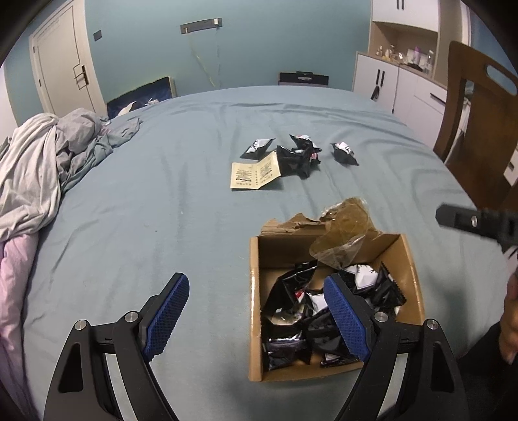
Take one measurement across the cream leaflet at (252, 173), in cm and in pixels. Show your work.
Actual size ≈ 8.9 cm
Edges: (230, 180), (279, 166)
Apparent size = √((279 − 230)² + (180 − 166)²) = 51 px
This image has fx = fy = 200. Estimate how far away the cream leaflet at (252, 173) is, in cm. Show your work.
Distance = focal length × actual size ÷ apparent size = 200 × 8.9 ÷ 51 = 34.9 cm
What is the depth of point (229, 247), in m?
0.265
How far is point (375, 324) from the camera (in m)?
0.067
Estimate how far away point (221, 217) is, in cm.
29.7
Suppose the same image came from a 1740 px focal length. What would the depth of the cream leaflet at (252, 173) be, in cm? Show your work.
Distance = focal length × actual size ÷ apparent size = 1740 × 8.9 ÷ 51 = 303.6 cm
